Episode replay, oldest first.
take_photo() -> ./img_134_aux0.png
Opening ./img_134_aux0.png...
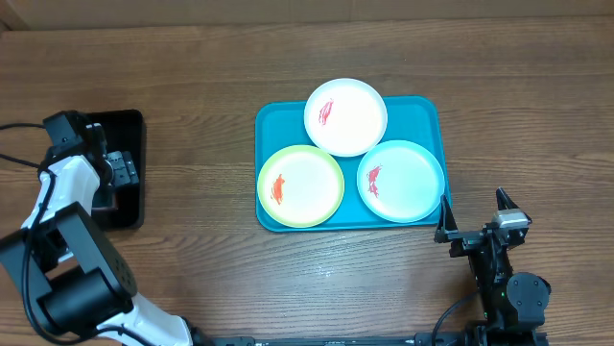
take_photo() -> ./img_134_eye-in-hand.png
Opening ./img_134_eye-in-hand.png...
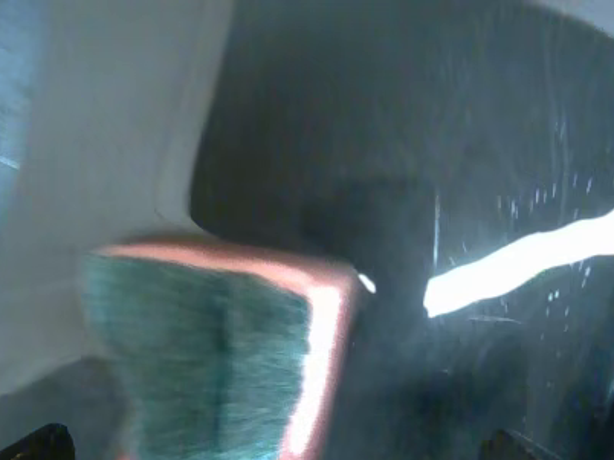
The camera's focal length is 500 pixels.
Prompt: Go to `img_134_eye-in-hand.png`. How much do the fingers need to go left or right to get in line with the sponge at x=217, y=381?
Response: 1 cm to the left, approximately.

